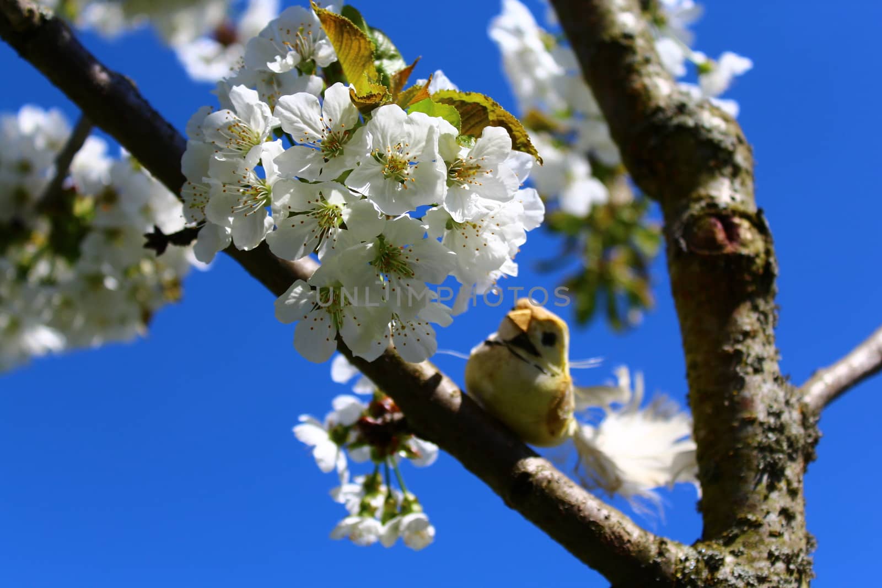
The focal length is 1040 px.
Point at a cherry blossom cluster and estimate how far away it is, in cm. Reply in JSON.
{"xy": [378, 449], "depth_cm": 35.7}
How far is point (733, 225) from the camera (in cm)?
37.2
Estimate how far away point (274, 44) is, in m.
0.293
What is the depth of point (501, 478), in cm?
31.7
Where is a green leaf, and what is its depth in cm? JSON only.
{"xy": [486, 117], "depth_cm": 27.8}
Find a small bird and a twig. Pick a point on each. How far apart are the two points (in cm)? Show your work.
Small bird: pixel (531, 377), depth ≈ 32.5 cm
Twig: pixel (65, 162), depth ≈ 44.7 cm
Gap across the image ≈ 20.6 cm
Depth gap = 44.7 - 32.5 = 12.2 cm
Total distance = √(gap across the image² + depth gap²) = √(20.6² + 12.2²) = 23.9 cm
